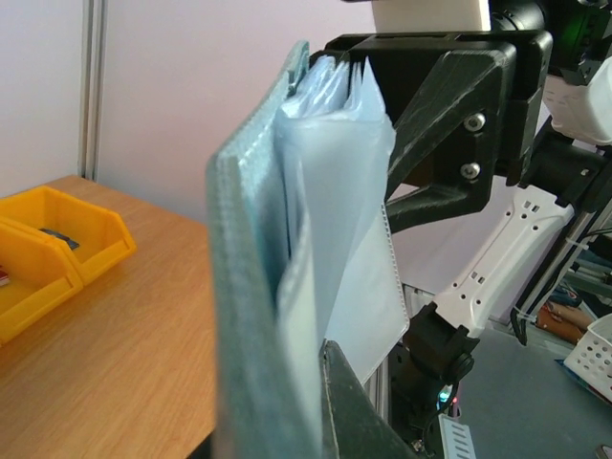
The actual distance between point x=447, y=99 and point x=461, y=321 is close to 40.1 cm.
Measured from the camera, point x=59, y=331 is 47.4 cm away.
Point x=42, y=155 lies at roughly 73.8 cm from the camera.
Looking through the camera, point x=47, y=40 is about 65.6 cm away.
Going straight from point x=47, y=40 to point x=42, y=155 covers 21.5 cm.
The camera is separated from point x=461, y=321 by 46.3 cm.
In this image, the depth of point x=510, y=348 is roughly 73.0 cm.
